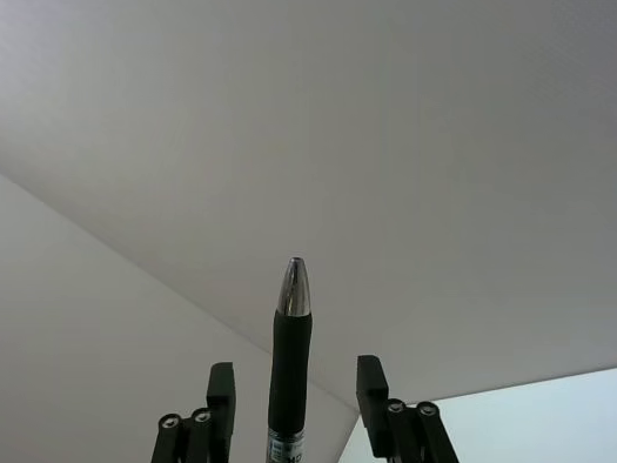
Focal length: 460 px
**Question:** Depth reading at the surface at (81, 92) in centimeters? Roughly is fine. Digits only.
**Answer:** 46

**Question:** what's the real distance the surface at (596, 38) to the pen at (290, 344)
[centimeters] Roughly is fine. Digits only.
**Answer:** 22

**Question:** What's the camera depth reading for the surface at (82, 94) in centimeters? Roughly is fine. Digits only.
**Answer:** 47

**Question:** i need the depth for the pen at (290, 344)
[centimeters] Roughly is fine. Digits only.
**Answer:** 14

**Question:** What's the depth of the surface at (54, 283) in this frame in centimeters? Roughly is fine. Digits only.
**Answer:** 71

